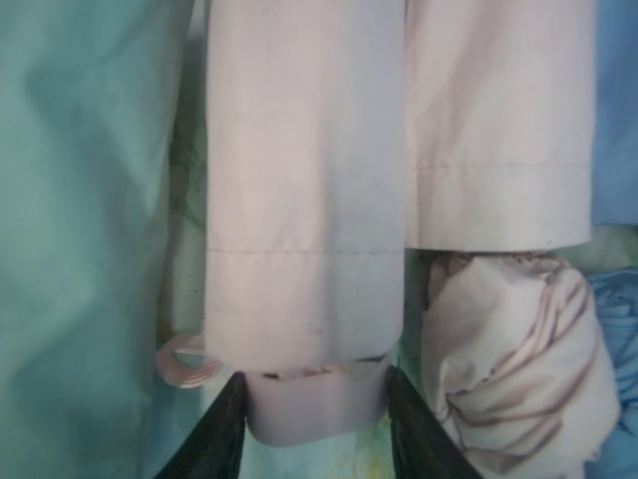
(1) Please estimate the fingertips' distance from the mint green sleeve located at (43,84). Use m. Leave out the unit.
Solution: 0.103
